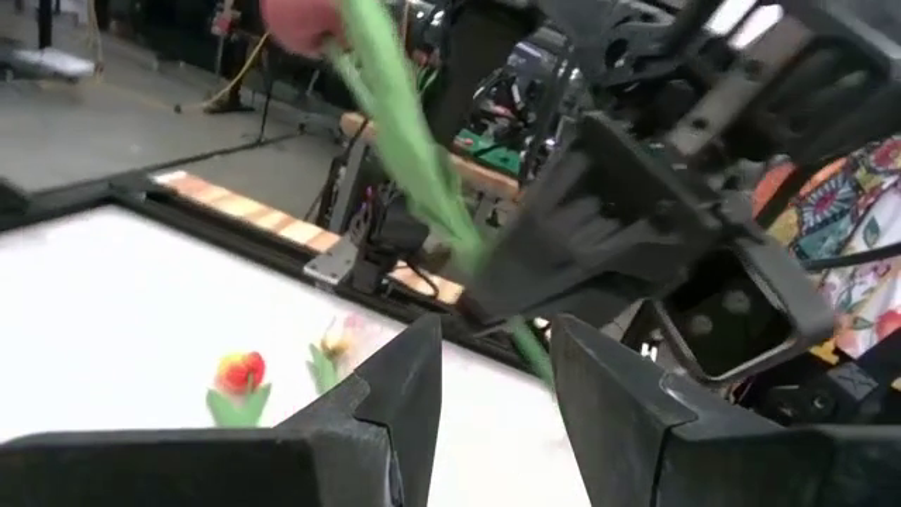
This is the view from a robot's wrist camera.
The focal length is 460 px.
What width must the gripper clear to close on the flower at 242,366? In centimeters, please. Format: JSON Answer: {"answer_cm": 3.9}
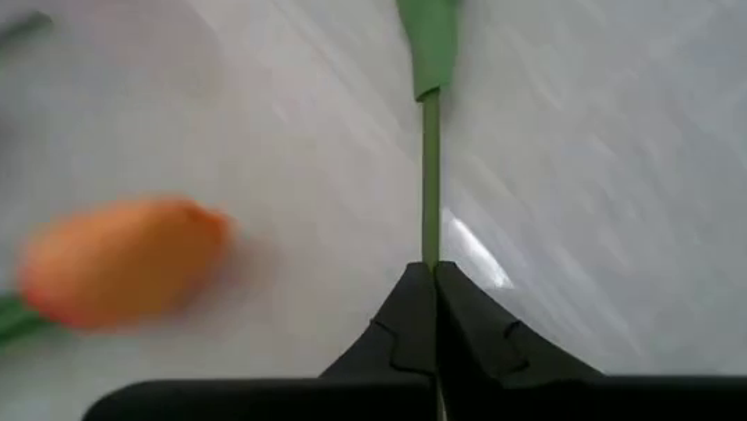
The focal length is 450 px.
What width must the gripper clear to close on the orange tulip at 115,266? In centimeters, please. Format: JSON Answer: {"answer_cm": 3.0}
